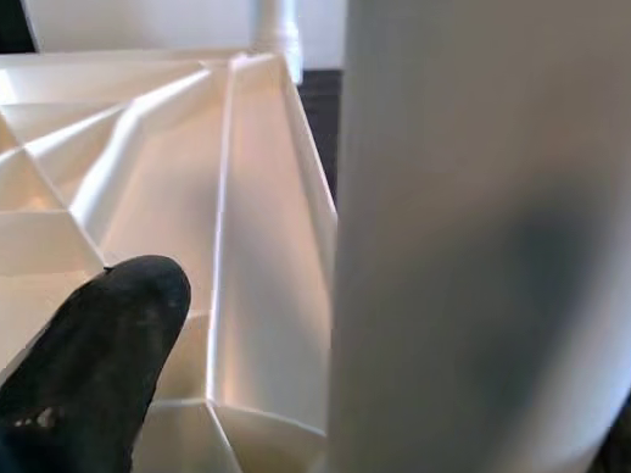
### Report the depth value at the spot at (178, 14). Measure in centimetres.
About 50 centimetres.

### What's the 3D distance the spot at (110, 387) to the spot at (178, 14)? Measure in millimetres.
About 515 millimetres.

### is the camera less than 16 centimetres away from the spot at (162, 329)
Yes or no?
Yes.

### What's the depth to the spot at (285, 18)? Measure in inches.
About 18 inches.

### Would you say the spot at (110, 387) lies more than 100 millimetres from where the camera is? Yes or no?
No.

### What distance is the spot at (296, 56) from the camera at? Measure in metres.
About 0.46 metres.

